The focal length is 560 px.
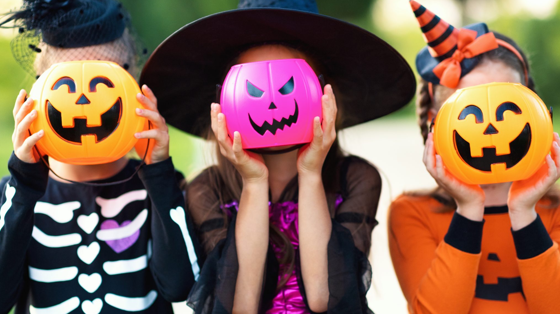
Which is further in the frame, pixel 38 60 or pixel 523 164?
pixel 38 60

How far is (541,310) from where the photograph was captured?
8.44ft

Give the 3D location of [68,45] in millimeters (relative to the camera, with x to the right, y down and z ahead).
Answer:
(-1038, -547, 2740)

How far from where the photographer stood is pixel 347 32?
2.57 m

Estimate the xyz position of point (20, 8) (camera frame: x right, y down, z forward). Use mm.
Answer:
(-1280, -732, 2759)

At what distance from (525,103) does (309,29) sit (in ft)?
3.26

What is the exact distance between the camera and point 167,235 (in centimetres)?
255

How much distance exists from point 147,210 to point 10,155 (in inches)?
26.7

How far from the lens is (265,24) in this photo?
2.55 metres

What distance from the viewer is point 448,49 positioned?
2.86 metres

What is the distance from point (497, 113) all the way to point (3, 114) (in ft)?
198

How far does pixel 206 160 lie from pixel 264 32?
0.81m

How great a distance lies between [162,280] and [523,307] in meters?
1.74

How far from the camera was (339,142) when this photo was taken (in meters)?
3.05

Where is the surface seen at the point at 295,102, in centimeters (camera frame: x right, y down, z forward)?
(7, -23, 239)

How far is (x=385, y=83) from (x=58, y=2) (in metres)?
1.68

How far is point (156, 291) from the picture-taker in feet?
8.99

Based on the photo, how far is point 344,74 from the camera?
294cm

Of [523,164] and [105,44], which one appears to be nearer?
[523,164]

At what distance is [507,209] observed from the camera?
114 inches
